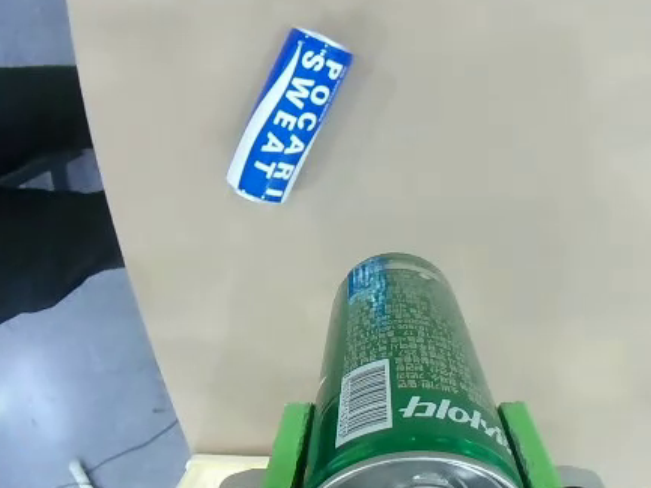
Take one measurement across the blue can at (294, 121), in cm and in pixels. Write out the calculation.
True size ≈ 4.9 cm
Opposite edges: (257, 103), (316, 132)
Size in pixels = √((316 - 257)² + (132 - 103)²) = 66 px
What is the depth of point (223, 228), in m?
0.467
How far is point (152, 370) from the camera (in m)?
1.595
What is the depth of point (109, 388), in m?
1.645
